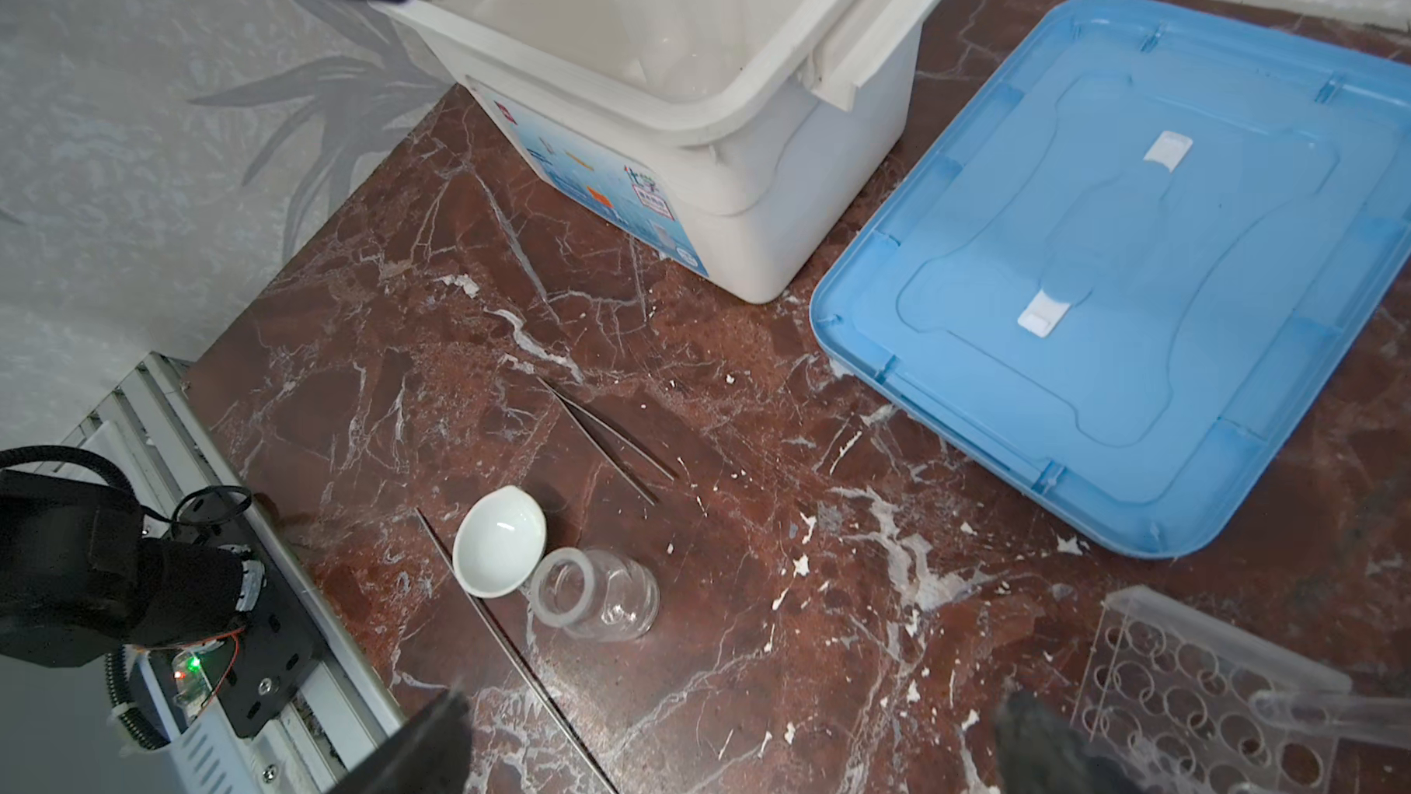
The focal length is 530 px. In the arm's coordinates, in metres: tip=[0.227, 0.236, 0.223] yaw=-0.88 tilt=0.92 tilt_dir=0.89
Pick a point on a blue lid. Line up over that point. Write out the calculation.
Blue lid: pixel (1106, 295)
Where the gripper would land: (824, 684)
Gap right in the picture ≈ 0.187 m
Gap up in the picture ≈ 0.197 m
Picture right, in the arm's axes = (cos(yaw), sin(yaw)) = (cos(-0.88), sin(-0.88)) = (0.637, -0.771)
Picture up, in the arm's axes = (-sin(yaw), cos(yaw)) = (0.771, 0.637)
Move = gap right * picture right + gap up * picture up = 0.187 * (0.637, -0.771) + 0.197 * (0.771, 0.637) = (0.271, -0.019) m
Goal = tip + move = (0.227, 0.236) + (0.271, -0.019) = (0.498, 0.217) m
Length of the move = sqrt(0.271^2 + (-0.019)^2) = 0.272 m
Lined up before moving (within 0.02 m)? 0.272 >= 0.02, so no
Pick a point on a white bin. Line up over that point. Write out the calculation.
White bin: pixel (727, 175)
Where the gripper would land: (824, 684)
Gap right in the picture ≈ -0.017 m
Gap up in the picture ≈ 0.210 m
Picture right, in the arm's axes = (cos(yaw), sin(yaw)) = (cos(-0.88), sin(-0.88)) = (0.637, -0.771)
Picture up, in the arm's axes = (-sin(yaw), cos(yaw)) = (0.771, 0.637)
Move = gap right * picture right + gap up * picture up = -0.017 * (0.637, -0.771) + 0.210 * (0.771, 0.637) = (0.151, 0.147) m
Goal = tip + move = (0.227, 0.236) + (0.151, 0.147) = (0.378, 0.383) m
Length of the move = sqrt(0.151^2 + 0.147^2) = 0.211 m
Lined up before moving (within 0.02 m)? 0.211 >= 0.02, so no
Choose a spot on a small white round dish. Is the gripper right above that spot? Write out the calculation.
Small white round dish: pixel (499, 535)
Where the gripper would land: (824, 684)
Gap right in the picture ≈ -0.205 m
Gap up in the picture ≈ 0.085 m
Picture right, in the arm's axes = (cos(yaw), sin(yaw)) = (cos(-0.88), sin(-0.88)) = (0.637, -0.771)
Picture up, in the arm's axes = (-sin(yaw), cos(yaw)) = (0.771, 0.637)
Move = gap right * picture right + gap up * picture up = -0.205 * (0.637, -0.771) + 0.085 * (0.771, 0.637) = (-0.065, 0.212) m
Goal = tip + move = (0.227, 0.236) + (-0.065, 0.212) = (0.162, 0.448) m
Length of the move = sqrt((-0.065)^2 + 0.212^2) = 0.222 m
Lined up (within 0.02 m)? 0.222 >= 0.02, so no
